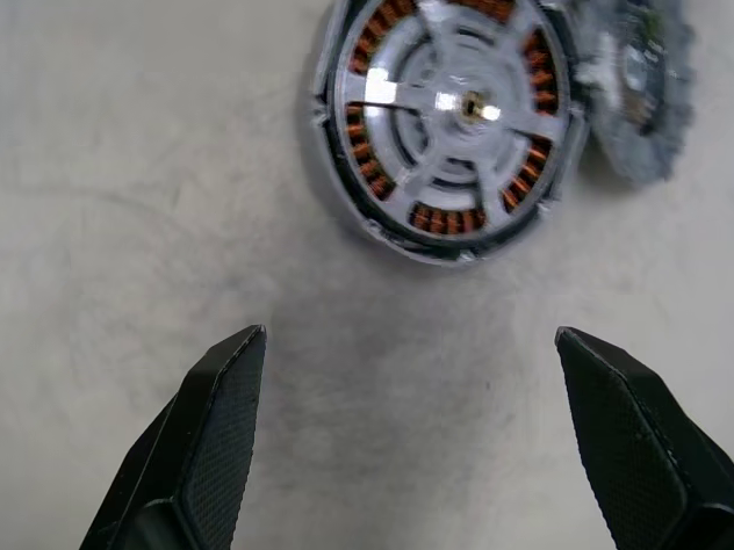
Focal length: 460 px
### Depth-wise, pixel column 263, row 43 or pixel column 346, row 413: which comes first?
Pixel column 263, row 43 is the nearer one.

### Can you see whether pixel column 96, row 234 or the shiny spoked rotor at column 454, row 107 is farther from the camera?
The shiny spoked rotor at column 454, row 107 sits farther back.

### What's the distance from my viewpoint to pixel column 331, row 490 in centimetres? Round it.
Estimated at 15 centimeters.

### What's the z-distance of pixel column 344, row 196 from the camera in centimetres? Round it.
13 centimeters or so.

